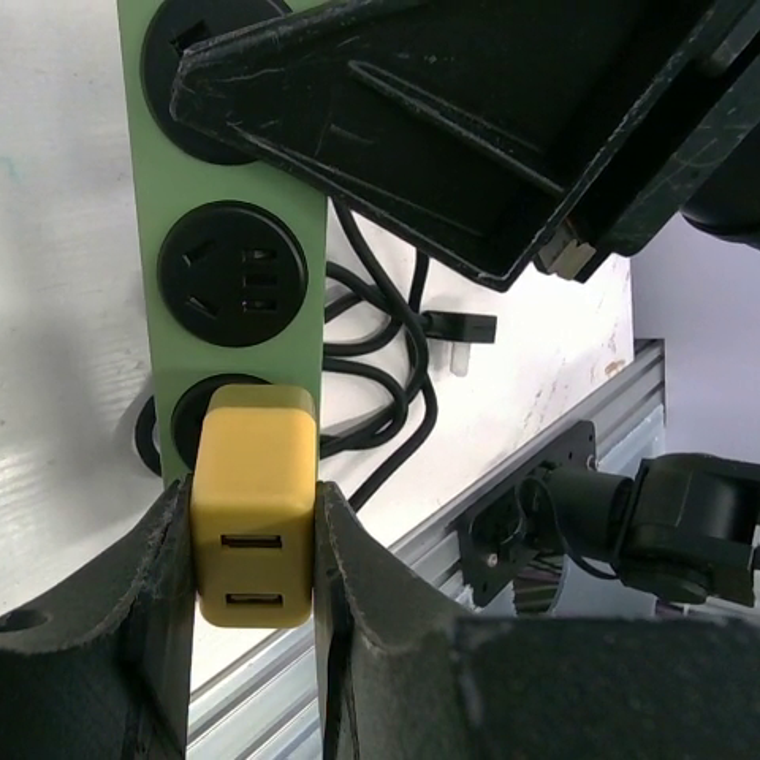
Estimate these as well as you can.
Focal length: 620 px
Which direction, right or left, would a camera pan that heads toward the yellow plug?
left
Suppose a camera move to centre the yellow plug is too large. Which side of centre will the yellow plug end up on, left or right?
right
Using the usual image convention with the origin at the top-left corner, which has a greater row index: the yellow plug or the green socket strip?
the yellow plug
